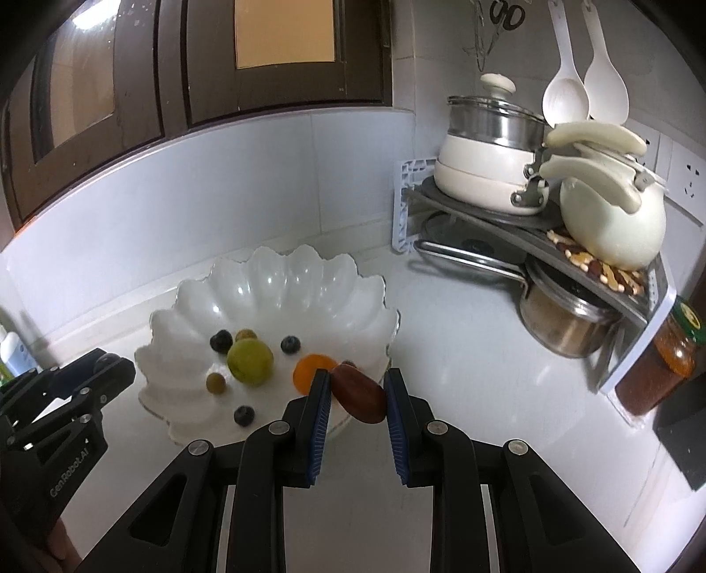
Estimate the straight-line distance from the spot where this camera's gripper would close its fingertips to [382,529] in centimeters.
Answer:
15.1

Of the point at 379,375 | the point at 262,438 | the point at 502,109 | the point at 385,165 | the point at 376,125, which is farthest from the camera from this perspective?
the point at 385,165

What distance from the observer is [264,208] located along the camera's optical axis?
37.2cm

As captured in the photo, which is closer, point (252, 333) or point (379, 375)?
point (379, 375)

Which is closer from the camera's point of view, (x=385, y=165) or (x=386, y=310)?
(x=386, y=310)

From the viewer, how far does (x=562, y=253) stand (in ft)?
0.78

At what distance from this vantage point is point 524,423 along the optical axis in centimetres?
22.3

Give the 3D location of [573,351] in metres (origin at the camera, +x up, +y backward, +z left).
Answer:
(-0.064, -0.268, -0.283)

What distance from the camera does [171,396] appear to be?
21.6cm

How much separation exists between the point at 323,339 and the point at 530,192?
31.0cm

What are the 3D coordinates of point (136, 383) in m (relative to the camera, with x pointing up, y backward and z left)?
(-0.109, -0.262, 0.296)

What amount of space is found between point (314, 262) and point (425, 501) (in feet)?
0.99

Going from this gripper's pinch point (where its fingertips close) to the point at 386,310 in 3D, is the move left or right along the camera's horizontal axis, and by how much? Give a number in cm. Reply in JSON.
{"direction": "right", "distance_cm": 2.8}

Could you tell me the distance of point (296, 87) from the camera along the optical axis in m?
0.33

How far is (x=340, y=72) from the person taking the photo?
0.34 meters

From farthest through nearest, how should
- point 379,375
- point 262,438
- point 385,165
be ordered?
point 385,165
point 379,375
point 262,438

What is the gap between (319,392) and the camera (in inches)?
3.77

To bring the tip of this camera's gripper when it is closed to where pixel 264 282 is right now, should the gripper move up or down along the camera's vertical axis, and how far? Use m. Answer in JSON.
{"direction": "up", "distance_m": 0.063}

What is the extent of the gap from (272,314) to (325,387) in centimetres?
26.2

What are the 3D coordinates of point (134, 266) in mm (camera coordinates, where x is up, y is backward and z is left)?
(53, -306, 335)

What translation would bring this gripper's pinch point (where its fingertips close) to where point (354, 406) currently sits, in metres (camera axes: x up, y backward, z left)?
(-0.007, 0.022, 0.002)

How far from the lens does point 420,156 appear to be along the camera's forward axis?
44.0 centimetres

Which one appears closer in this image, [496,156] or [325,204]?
[496,156]

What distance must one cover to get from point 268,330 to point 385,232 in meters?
0.28

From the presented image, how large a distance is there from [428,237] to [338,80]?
12.44 inches

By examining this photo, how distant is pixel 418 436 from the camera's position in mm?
72

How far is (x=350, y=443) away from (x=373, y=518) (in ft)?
0.25
